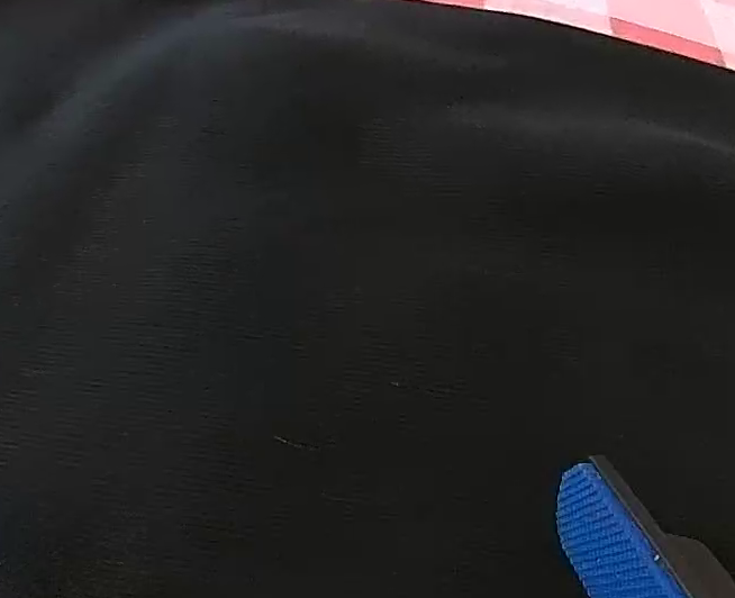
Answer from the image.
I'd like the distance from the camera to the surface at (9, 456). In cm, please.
~13.2 centimetres
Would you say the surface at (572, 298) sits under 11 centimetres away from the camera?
nope
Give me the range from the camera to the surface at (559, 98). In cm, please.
~20.7 centimetres
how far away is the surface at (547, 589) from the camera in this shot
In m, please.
~0.123 metres
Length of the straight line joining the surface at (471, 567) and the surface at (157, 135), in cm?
~13.8 centimetres
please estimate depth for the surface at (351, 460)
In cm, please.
~13.8 centimetres
